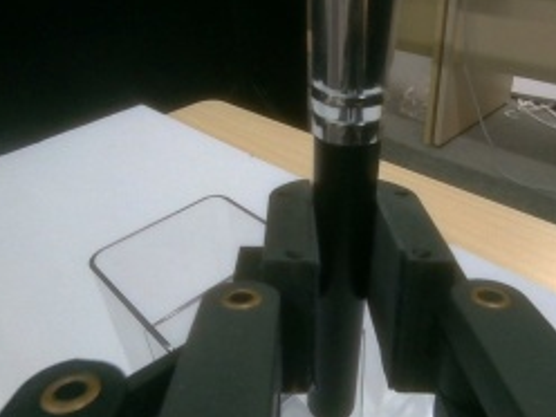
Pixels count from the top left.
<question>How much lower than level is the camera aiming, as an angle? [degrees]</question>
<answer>~36°</answer>
